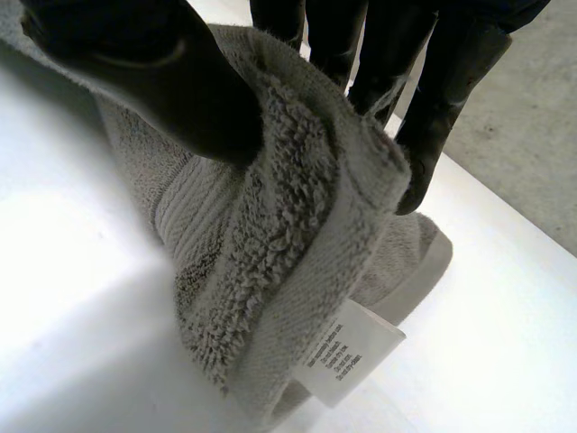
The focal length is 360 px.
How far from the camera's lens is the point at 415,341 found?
0.796ft

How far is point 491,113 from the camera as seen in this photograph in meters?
0.596

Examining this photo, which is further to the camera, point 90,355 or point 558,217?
point 558,217

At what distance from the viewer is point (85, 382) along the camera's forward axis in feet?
0.459

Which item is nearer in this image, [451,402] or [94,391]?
[94,391]

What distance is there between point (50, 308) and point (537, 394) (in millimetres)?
321

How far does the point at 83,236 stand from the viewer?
18.0 centimetres

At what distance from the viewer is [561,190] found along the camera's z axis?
1.852 feet

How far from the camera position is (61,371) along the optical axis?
0.139 meters

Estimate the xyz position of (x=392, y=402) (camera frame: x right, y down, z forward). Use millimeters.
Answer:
(61, 108, 201)

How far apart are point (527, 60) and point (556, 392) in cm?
49.9

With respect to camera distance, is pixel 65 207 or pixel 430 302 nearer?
pixel 65 207

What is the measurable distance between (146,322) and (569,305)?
461 mm

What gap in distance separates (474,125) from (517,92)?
0.078 metres

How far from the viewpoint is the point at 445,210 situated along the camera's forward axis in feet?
1.476

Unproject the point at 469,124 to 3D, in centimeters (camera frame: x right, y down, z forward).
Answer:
(32.3, -15.7, 62.0)

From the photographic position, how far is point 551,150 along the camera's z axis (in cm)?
56.0

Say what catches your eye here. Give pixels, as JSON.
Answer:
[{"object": "white label", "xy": [347, 362]}]
